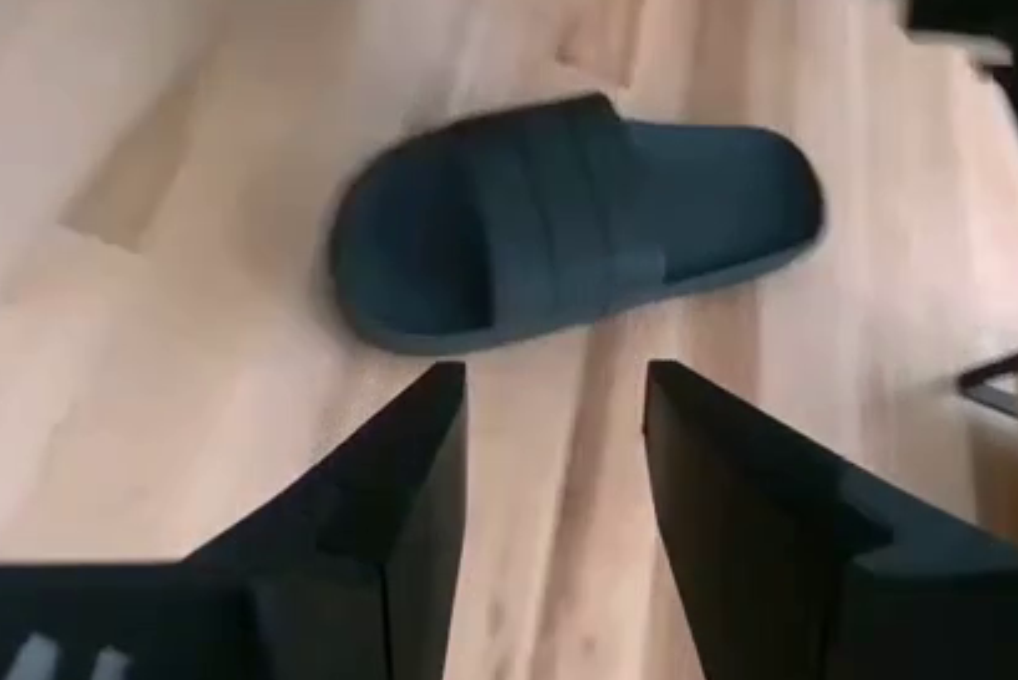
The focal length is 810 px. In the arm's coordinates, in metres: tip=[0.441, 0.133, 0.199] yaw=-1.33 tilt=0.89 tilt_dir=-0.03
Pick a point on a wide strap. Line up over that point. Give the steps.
Wide strap: at (551, 153)
Where the gripper would land: (344, 569)
Error right in the image ≈ 0.059 m
Error up in the image ≈ 0.148 m
Image right, in the arm's axes = (cos(yaw), sin(yaw)) = (cos(-1.33), sin(-1.33)) = (0.238, -0.971)
Image up, in the arm's axes = (-sin(yaw), cos(yaw)) = (0.971, 0.238)
Move = error right × image right + error up × image up = 0.059 × (0.238, -0.971) + 0.148 × (0.971, 0.238) = (0.158, -0.022) m
New position = tip + move = (0.441, 0.133) + (0.158, -0.022) = (0.599, 0.111) m
Distance to move = √(0.158² + (-0.022)²) = 0.160 m
Lined up before moving (within 0.02 m)? 0.160 ≥ 0.02, so no
